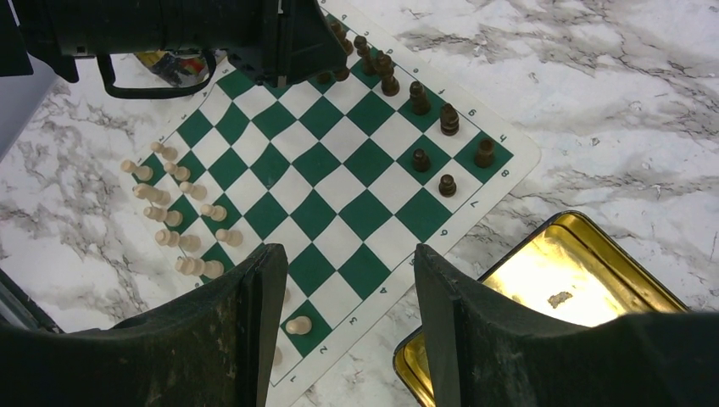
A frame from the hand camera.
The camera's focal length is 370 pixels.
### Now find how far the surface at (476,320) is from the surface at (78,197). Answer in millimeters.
526

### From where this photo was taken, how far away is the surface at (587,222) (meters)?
0.245

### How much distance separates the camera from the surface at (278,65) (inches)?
10.0

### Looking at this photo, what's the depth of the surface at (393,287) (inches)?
12.6

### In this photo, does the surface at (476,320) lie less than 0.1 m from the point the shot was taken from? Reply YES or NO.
YES

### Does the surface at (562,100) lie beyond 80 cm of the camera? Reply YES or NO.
NO

